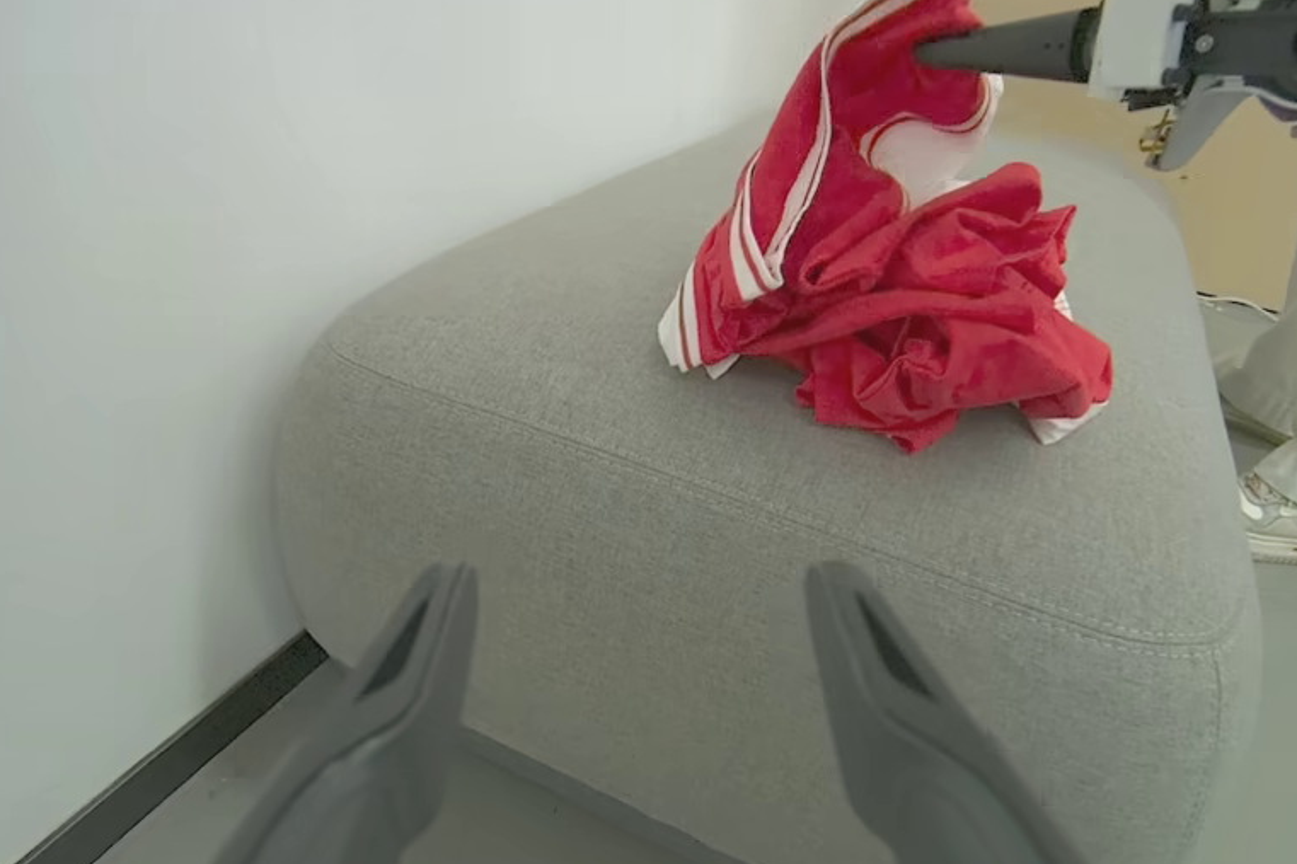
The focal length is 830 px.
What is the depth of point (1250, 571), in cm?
39.9
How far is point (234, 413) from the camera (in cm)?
52.0
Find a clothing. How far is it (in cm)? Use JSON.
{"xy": [916, 304], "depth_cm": 35.1}
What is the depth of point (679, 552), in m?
0.403
